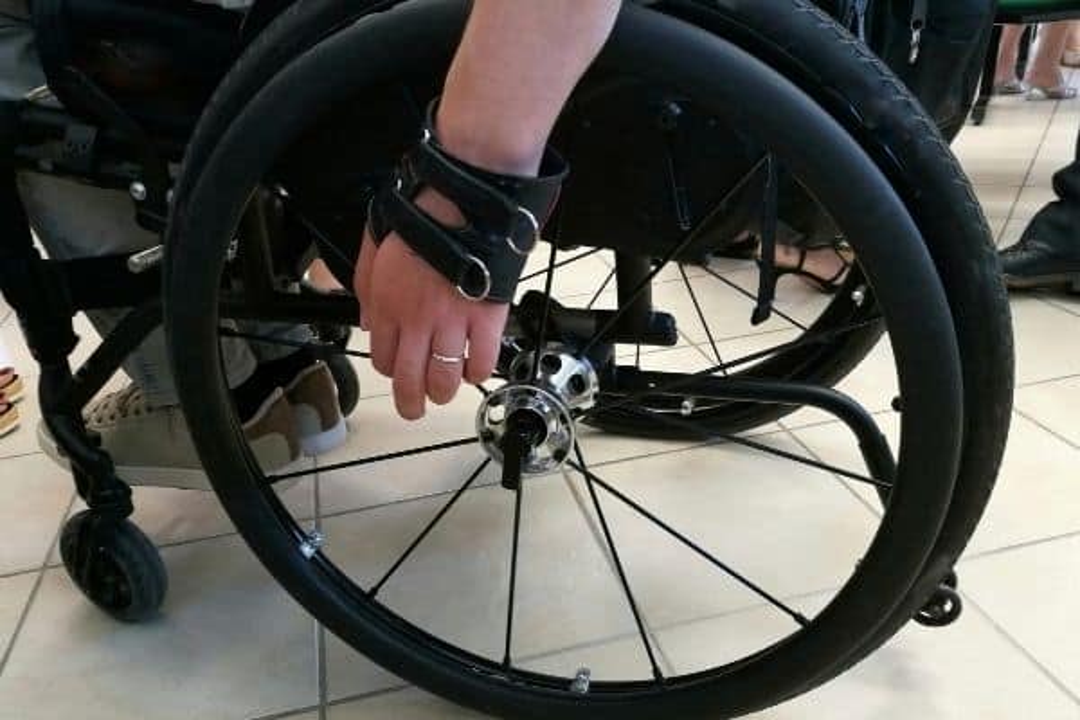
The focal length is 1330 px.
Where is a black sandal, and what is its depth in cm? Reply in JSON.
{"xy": [812, 276], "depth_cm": 164.4}
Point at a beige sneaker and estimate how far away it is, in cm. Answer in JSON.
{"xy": [171, 441], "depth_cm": 117.9}
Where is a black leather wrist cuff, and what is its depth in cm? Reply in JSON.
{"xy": [481, 209], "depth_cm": 78.1}
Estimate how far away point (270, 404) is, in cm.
119.1
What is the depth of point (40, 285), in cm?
104.0
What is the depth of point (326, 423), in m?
1.318
